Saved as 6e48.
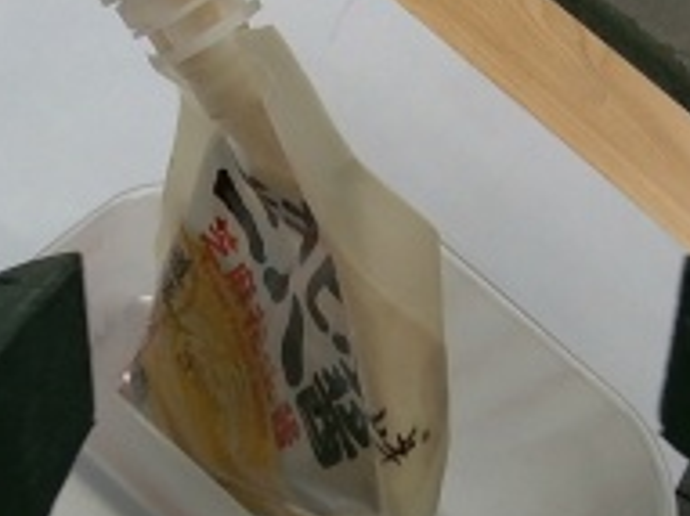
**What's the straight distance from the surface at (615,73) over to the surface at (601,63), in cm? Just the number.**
0.9

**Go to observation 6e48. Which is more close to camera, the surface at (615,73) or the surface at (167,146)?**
surface at (167,146)

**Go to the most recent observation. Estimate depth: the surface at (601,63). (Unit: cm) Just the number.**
37.7

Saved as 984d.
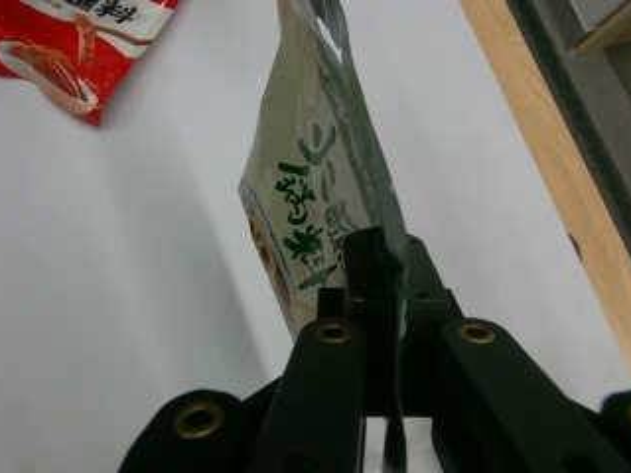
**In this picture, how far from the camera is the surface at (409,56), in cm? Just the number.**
41.5

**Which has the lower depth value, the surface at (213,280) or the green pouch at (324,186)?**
green pouch at (324,186)

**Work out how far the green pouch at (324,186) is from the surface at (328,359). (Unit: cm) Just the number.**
6.3

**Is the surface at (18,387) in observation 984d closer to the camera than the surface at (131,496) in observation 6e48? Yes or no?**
no

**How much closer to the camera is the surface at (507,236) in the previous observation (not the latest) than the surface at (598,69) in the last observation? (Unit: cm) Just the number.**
107.0

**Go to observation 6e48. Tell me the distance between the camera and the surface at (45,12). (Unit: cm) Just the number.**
27.0

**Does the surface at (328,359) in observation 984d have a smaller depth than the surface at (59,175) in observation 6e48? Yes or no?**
yes

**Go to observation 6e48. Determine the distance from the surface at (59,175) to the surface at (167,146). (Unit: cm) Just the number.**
3.7

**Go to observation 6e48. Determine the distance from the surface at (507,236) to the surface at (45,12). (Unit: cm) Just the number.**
18.5

